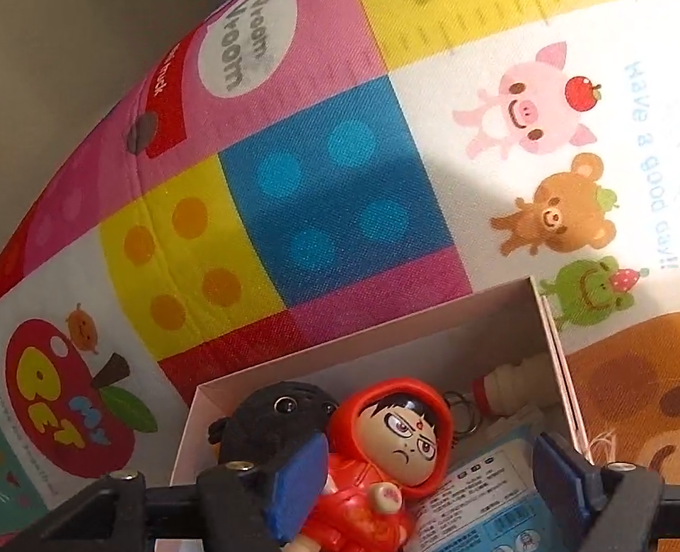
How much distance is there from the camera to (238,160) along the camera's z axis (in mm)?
279

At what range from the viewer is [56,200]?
1.148ft

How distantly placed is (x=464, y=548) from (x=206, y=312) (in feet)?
0.66

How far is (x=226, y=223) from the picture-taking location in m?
0.29

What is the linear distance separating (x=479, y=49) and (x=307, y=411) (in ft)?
0.63

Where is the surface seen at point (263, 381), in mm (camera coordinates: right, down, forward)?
(-42, 56, 281)

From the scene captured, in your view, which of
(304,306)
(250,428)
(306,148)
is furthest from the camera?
(304,306)

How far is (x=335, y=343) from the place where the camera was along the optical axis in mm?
262

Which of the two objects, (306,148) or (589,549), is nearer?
(589,549)

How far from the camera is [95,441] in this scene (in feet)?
1.17

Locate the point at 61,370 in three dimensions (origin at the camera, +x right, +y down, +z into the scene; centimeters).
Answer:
(-20.6, 6.3, 34.2)

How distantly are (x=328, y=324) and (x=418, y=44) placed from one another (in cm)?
16.0

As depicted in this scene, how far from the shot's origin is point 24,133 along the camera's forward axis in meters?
1.06

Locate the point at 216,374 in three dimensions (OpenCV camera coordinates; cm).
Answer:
(-7.9, 6.0, 32.1)

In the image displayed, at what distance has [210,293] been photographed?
301mm

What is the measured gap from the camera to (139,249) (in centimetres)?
30.5

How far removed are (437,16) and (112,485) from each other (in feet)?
0.81

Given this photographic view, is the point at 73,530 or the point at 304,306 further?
the point at 304,306

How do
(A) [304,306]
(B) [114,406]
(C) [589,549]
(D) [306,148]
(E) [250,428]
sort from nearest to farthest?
(C) [589,549] → (E) [250,428] → (D) [306,148] → (A) [304,306] → (B) [114,406]

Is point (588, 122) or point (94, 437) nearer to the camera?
point (588, 122)

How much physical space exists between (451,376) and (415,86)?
0.15 metres

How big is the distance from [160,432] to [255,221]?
0.554 ft

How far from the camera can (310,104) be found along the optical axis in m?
0.26
